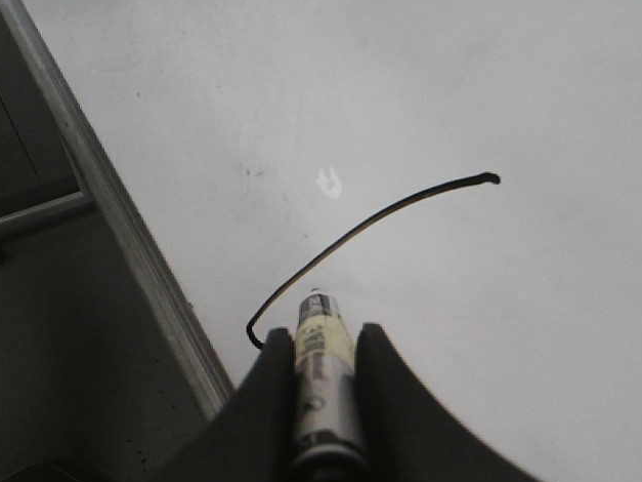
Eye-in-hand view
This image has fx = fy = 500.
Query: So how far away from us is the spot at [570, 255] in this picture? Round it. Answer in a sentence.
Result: It's roughly 7 inches from the lens.
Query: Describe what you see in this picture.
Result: A slim, pale cylindrical tool with a yellowish band points over a scuffed white surface with a curved dark strand or line on it, with a greyish edge and a dark area to the left.
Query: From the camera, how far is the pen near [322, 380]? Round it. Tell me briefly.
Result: Somewhere near 4 inches.
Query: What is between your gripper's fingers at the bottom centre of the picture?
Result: a pen-like tool
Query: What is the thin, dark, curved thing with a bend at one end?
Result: It looks like a dark line or a piece of thin wire, but I can't tell for certain which.
